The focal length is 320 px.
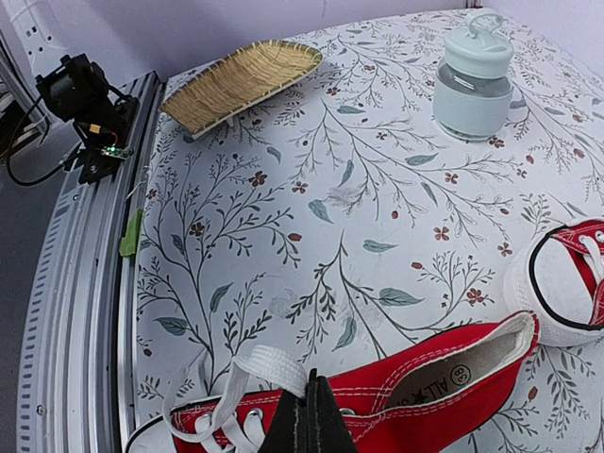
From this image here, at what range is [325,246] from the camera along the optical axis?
0.254 m

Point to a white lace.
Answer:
(271,362)

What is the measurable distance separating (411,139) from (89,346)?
1.222 ft

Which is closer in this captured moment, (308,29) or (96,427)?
(96,427)

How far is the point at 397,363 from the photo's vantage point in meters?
0.137

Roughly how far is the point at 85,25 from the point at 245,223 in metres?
0.571

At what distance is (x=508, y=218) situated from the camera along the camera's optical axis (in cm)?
23.4

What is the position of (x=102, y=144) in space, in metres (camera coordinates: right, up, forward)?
(-0.287, 0.113, 0.388)

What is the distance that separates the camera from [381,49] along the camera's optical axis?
43.3 centimetres

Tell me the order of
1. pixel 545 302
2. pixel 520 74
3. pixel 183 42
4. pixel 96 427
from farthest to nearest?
pixel 183 42 > pixel 520 74 > pixel 96 427 > pixel 545 302

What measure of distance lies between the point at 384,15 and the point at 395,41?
0.214 meters

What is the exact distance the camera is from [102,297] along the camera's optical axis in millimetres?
269

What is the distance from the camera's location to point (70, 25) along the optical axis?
437 mm

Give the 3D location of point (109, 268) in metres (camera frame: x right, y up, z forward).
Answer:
(-0.203, -0.046, 0.292)

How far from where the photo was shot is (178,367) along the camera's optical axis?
0.215 metres

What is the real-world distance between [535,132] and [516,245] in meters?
0.161

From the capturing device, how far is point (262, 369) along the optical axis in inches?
3.37

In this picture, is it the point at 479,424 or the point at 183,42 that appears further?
the point at 183,42
